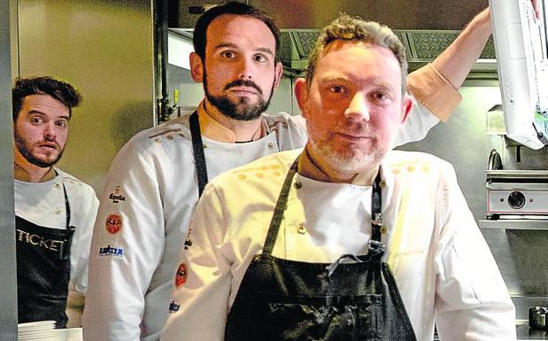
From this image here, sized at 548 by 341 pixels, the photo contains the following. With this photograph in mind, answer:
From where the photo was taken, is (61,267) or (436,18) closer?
(61,267)

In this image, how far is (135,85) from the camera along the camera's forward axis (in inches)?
104

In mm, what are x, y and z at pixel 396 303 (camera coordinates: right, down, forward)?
(202, 219, 1515)

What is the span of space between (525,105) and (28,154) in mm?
1218

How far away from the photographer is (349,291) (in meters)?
1.50

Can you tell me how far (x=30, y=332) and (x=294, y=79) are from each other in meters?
1.61

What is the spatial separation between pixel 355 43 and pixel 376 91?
0.09 m

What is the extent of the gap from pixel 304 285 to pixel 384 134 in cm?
28

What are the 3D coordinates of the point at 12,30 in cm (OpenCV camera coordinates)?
(-65, -35, 229)

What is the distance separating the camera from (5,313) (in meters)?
1.09

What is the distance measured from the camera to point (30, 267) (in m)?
2.23

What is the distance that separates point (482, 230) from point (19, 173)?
2.10 metres

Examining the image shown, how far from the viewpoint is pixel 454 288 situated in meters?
1.50

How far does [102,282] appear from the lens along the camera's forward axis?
1.92m

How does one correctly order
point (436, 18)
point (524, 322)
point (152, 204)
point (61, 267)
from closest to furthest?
point (152, 204)
point (61, 267)
point (436, 18)
point (524, 322)

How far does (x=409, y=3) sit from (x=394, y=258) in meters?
1.38

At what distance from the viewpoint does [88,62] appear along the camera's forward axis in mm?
2455

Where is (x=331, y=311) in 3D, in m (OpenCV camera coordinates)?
(0.09, 0.23, 1.50)

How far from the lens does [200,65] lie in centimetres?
197

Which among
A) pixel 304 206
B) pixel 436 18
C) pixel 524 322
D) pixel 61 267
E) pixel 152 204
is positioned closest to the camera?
pixel 304 206

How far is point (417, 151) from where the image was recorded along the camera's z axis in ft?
12.2

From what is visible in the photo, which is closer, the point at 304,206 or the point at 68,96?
the point at 304,206

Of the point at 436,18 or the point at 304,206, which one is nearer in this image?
the point at 304,206
